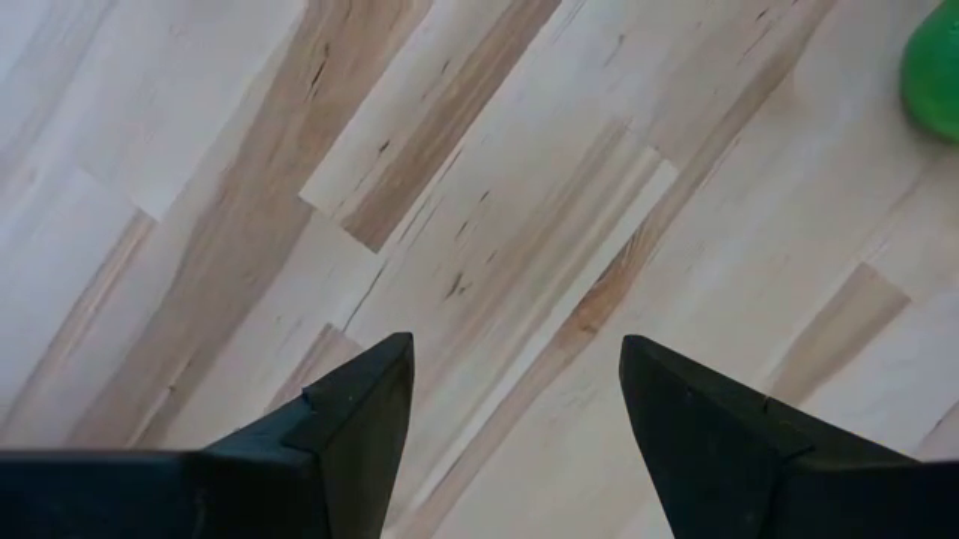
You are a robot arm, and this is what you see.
For the jaws to point directly at the green fruit, the camera frame direction is up.
To reach the green fruit, the hand has to go right.
Relative to the camera, the green fruit sits at a depth of 19cm.
